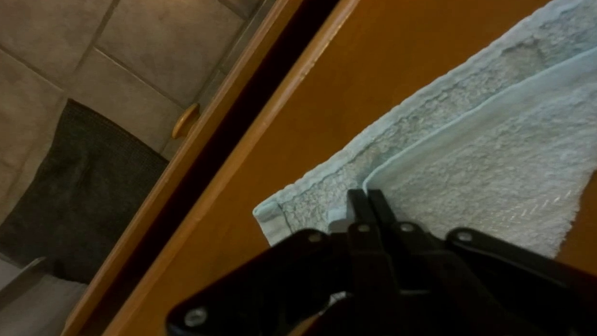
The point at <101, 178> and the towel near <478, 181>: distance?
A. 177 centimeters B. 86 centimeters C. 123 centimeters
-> C
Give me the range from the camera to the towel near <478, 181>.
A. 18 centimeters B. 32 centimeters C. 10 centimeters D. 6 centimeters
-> A
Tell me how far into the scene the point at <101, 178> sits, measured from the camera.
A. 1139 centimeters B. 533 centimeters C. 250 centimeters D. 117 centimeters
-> D
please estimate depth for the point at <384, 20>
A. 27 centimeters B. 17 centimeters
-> B
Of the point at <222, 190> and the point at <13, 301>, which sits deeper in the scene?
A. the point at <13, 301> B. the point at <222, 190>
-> A
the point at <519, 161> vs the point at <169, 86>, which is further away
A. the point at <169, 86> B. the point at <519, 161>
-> A
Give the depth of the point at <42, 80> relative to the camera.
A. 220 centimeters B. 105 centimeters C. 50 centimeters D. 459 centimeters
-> B
